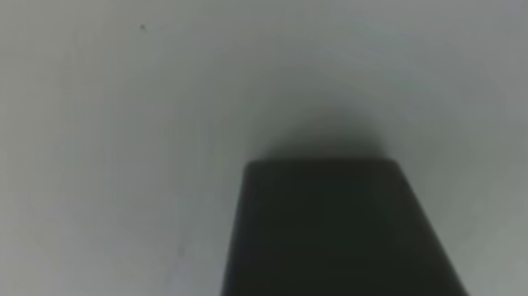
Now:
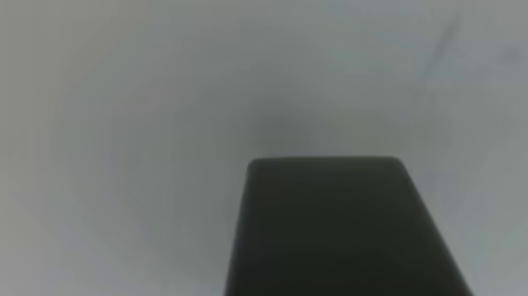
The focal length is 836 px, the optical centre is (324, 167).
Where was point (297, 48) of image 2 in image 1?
out of view
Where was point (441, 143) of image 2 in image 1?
[527, 99]
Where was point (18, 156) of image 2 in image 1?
[23, 82]
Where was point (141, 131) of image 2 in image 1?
[169, 61]
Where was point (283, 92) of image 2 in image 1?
[341, 25]
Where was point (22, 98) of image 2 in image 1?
[30, 12]
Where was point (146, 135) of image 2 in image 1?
[175, 67]
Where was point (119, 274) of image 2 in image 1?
[136, 228]
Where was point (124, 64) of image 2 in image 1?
out of view
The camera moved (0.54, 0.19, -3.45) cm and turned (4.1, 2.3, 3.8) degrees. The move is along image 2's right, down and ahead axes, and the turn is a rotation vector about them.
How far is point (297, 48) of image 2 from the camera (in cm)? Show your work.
Same point in image 1: out of view, so can't triangulate
Depth ≈ 20.8 cm
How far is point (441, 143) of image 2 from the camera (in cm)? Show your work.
Same point in image 1: (527, 99)
Lens distortion: small
Without the rotation = (527, 99) rotated by (-4.1, -2.3, -3.8) degrees = (488, 147)
Disparity in x = 488 − 441 = 47 px
Pixels from centre = 488 − 324 = 164 px
Depth = (focal length × move right − pixels from centre × move ahead) / disparity = (836 × 0.54 − 164 × (-3.45)) / 47 = (451.44 − (-565.8)) / 47 = 1017.24 / 47 = 21.6 cm
